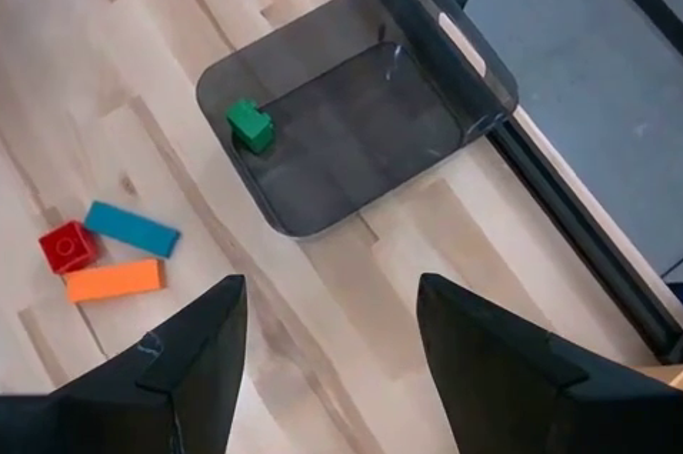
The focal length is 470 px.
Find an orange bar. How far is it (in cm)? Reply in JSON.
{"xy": [137, 277], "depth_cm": 36.0}
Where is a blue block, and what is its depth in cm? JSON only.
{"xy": [112, 222], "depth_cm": 37.0}
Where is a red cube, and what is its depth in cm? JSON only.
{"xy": [67, 244], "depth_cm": 36.2}
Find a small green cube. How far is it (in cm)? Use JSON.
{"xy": [249, 122], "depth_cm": 36.0}
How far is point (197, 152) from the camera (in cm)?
39.5
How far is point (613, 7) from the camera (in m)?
1.356
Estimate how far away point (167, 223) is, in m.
0.383
